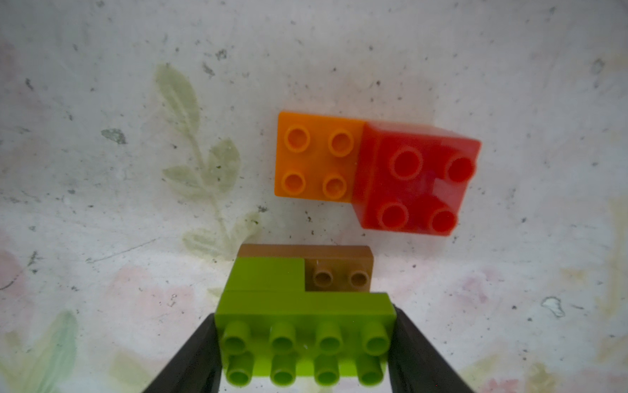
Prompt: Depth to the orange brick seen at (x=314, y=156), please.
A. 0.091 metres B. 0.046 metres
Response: A. 0.091 metres

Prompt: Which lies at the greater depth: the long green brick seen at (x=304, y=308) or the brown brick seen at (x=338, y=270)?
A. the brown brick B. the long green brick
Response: A. the brown brick

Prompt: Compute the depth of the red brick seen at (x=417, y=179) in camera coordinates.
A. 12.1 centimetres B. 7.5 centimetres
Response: B. 7.5 centimetres

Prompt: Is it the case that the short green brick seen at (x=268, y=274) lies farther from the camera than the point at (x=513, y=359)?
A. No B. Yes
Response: A. No

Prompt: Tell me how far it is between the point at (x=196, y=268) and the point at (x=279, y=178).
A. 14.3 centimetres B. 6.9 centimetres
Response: B. 6.9 centimetres

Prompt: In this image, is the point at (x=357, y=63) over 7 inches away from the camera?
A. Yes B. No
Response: B. No

